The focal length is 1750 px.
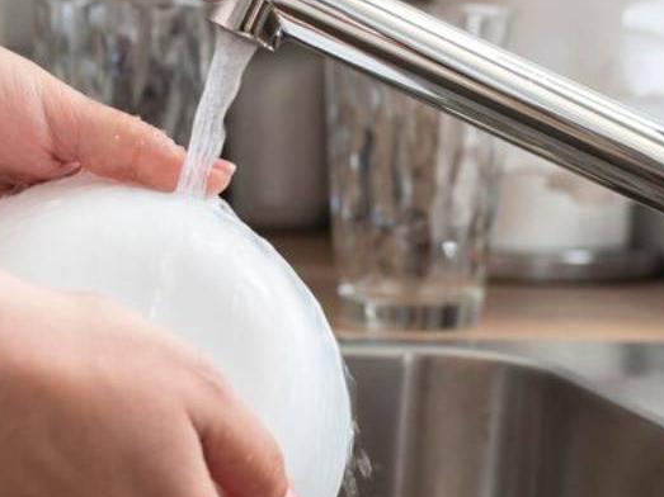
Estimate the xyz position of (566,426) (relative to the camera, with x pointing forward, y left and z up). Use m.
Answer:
(0.84, -0.11, -0.08)

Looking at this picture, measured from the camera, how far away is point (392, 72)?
634 mm

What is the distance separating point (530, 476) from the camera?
84 cm

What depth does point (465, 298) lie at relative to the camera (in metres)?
0.99

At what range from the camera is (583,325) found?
3.33 ft

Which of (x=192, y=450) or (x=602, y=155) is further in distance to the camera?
(x=602, y=155)

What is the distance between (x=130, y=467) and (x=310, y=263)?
2.63 ft

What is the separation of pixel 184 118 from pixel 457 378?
0.31 meters

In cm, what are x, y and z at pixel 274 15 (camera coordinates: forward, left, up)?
(60, 2, 8)

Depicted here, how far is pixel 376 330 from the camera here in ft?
3.19

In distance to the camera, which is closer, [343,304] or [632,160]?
[632,160]

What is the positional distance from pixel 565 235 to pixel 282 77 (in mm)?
295

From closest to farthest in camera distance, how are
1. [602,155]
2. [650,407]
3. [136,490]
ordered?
[136,490] < [602,155] < [650,407]

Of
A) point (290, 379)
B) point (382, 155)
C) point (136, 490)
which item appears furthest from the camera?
point (382, 155)

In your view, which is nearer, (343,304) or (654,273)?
(343,304)

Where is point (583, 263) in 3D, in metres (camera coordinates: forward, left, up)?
(1.19, -0.17, -0.01)

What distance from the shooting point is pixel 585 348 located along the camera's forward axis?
929 mm

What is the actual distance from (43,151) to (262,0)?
5.6 inches

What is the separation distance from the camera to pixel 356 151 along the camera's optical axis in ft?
3.34

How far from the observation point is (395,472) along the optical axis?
0.86 metres

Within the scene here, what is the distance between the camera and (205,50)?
1.10 metres

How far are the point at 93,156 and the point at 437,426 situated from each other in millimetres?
286

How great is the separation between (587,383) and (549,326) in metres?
0.18
